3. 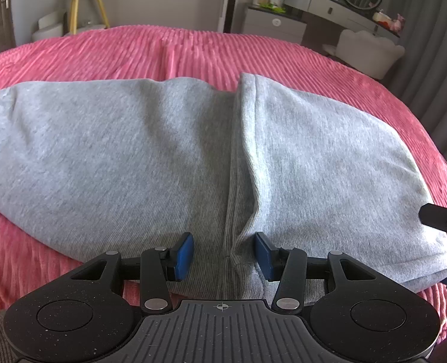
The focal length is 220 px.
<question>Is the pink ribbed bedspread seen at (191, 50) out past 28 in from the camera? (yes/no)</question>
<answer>No.</answer>
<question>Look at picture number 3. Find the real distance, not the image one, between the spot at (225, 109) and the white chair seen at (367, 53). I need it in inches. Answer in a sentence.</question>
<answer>The direct distance between the spot at (225, 109) and the white chair seen at (367, 53) works out to 53.1 in.</answer>
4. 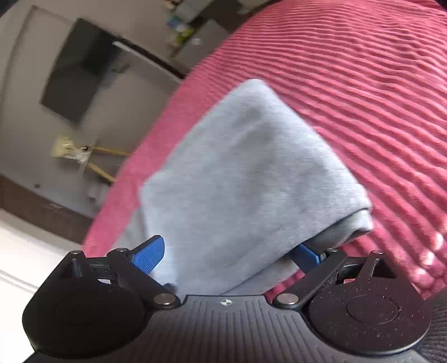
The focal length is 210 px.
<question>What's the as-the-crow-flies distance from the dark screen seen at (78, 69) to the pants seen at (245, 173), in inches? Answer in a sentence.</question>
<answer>distance from the dark screen seen at (78, 69) to the pants seen at (245, 173) is roughly 77.3 in</answer>
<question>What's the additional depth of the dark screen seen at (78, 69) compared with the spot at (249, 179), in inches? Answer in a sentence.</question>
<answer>Compared with the spot at (249, 179), the dark screen seen at (78, 69) is farther from the lens by 40.5 in.</answer>
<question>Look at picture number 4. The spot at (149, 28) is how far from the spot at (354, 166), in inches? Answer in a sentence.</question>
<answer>The distance of the spot at (354, 166) from the spot at (149, 28) is about 71.6 in.</answer>
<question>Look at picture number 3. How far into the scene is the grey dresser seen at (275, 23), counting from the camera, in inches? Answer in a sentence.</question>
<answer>The grey dresser seen at (275, 23) has a depth from the camera of 43.7 in.</answer>
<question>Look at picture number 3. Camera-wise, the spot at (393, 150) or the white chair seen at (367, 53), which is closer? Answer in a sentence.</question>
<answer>Comparing the spot at (393, 150) with the white chair seen at (367, 53), the nearer to the camera is the spot at (393, 150).</answer>
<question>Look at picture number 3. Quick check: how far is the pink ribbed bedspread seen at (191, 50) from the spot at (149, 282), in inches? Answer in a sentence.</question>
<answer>The direct distance between the pink ribbed bedspread seen at (191, 50) and the spot at (149, 282) works out to 16.7 in.</answer>
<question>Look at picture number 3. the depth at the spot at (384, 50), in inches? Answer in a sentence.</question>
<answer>The spot at (384, 50) has a depth from the camera of 35.3 in.</answer>
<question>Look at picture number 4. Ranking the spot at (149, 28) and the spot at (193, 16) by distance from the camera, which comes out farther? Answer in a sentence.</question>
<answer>Of the two, the spot at (149, 28) and the spot at (193, 16), the farther is the spot at (149, 28).</answer>
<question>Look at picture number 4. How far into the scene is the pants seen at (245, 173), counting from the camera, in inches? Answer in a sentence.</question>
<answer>The camera sees the pants seen at (245, 173) at a depth of 8.6 in.</answer>
